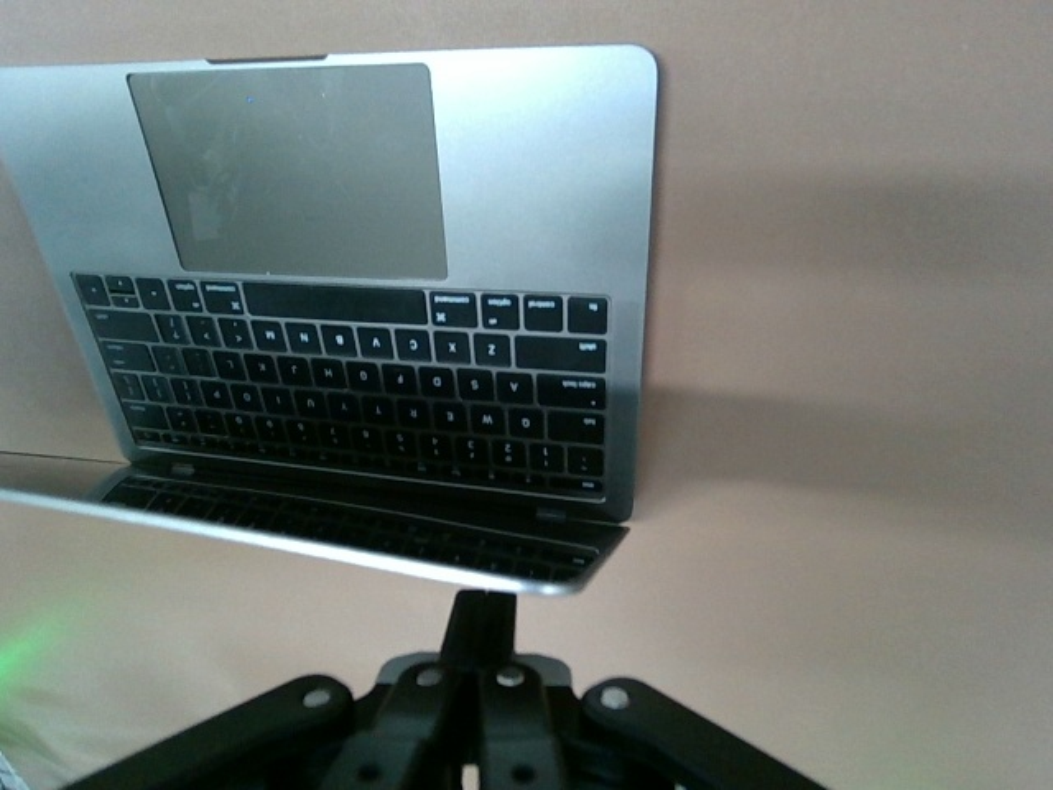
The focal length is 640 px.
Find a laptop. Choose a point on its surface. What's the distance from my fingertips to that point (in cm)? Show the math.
Where the fingertips would meet: at (488, 629), depth ≈ 16.4 cm
Laptop: at (349, 278), depth ≈ 28.4 cm
Forward = object depth - fingertip depth = 28.4 - 16.4 = 12.0 cm
Right of the fingertips ≈ -7.0 cm
Down from the fingertips ≈ -11.3 cm
Straight-line distance = sqrt(forward^2 + right^2 + down^2) = sqrt(12.0^2 + (-7.0)^2 + (-11.3)^2) = 17.9 cm
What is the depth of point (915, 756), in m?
0.36
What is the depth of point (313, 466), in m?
0.34
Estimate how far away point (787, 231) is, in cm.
24.4
